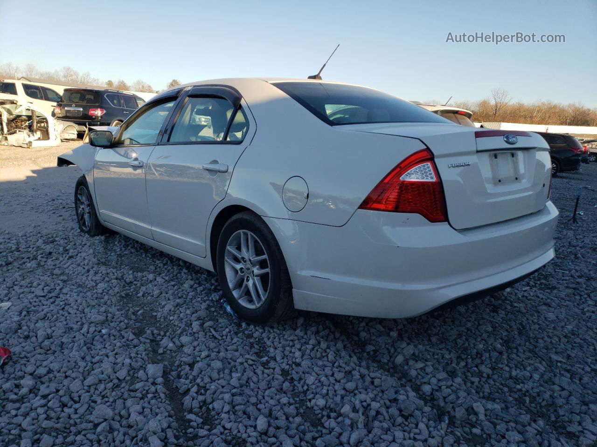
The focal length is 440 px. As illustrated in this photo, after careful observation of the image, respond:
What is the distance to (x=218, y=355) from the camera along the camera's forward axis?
101 inches

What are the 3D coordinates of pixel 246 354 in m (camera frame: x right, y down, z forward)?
(-0.31, 0.77, 2.60)

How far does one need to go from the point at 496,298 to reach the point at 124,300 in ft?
9.40

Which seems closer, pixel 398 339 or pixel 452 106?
pixel 398 339

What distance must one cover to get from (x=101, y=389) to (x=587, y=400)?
2.46 m

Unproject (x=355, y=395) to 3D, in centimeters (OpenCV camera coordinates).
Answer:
(29, 88, 225)

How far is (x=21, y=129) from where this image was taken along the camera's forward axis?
15.1 metres

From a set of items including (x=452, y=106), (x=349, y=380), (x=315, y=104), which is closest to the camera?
(x=349, y=380)

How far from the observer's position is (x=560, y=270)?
4.14 metres

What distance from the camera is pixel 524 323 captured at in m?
3.02

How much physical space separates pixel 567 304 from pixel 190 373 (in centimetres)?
281

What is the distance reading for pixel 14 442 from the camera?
74.0 inches

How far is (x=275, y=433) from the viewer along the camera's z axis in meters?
1.98

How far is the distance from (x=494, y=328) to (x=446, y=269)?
1.06 meters

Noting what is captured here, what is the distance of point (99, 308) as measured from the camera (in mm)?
3160

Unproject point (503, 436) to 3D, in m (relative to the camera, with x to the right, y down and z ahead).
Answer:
(0.92, 0.96, 1.98)

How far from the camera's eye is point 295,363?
8.30 ft

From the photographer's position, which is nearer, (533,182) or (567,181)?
(533,182)

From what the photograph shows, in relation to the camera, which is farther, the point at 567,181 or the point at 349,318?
the point at 567,181

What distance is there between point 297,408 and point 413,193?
3.94 feet

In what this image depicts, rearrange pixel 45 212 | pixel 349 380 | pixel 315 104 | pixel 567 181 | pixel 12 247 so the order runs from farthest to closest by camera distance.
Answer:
pixel 567 181 > pixel 45 212 > pixel 12 247 > pixel 315 104 > pixel 349 380

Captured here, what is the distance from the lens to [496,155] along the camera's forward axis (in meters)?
2.36

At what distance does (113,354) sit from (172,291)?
0.98m
